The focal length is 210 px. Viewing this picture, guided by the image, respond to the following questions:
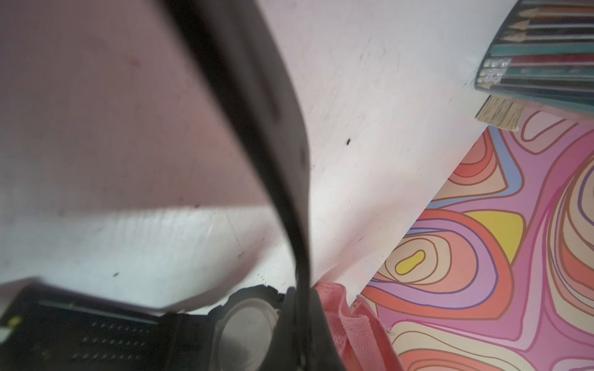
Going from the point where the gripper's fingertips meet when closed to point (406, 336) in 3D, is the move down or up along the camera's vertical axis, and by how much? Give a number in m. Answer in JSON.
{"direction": "down", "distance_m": 0.334}

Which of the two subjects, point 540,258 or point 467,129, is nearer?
point 467,129

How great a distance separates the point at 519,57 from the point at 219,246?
10.78 inches

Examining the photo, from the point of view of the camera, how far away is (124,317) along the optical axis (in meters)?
0.084

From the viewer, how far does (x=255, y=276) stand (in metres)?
0.140

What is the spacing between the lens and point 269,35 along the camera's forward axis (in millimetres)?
63

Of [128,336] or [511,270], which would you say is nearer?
[128,336]

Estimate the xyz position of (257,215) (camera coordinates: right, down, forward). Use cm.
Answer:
(-2.1, 1.6, 10.7)

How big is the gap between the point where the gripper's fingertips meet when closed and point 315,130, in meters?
0.075

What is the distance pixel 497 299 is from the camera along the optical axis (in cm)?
44.2

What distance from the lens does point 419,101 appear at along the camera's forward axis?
0.156m

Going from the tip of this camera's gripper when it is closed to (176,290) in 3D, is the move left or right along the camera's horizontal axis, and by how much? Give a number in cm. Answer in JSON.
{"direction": "left", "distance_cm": 5.8}

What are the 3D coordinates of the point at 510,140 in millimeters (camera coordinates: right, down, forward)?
(457, -86, 447)

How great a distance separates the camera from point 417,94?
148 mm

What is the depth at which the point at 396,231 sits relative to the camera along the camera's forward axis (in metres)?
0.402

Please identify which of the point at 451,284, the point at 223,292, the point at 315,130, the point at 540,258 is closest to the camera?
the point at 315,130

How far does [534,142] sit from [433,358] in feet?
1.687

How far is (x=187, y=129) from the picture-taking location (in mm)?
63

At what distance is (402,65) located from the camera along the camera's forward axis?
0.117 metres

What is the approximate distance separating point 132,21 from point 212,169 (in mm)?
42

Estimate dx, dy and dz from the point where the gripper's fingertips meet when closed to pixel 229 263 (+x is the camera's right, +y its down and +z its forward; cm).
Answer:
(-3.8, -0.9, 1.8)

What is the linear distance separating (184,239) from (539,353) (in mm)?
666

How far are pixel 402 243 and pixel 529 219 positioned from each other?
253mm

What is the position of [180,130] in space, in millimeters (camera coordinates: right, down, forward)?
(-35, -15, 62)

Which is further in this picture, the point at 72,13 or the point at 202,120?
the point at 202,120

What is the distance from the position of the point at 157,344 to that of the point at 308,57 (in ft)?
0.434

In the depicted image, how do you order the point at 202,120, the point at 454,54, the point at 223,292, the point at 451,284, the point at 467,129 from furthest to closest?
the point at 451,284
the point at 467,129
the point at 454,54
the point at 223,292
the point at 202,120
